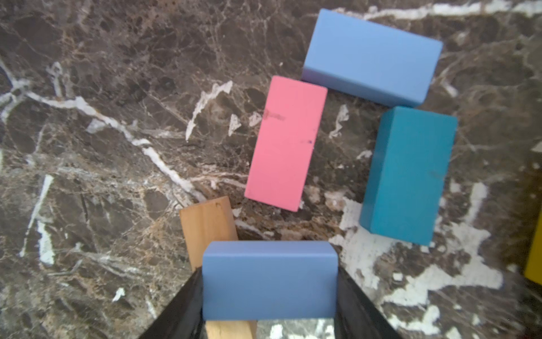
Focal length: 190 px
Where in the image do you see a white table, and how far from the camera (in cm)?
I don't see any white table in this image.
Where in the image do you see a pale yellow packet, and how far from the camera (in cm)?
I can't see the pale yellow packet here.
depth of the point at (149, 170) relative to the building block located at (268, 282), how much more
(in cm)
About 3.4 centimeters.
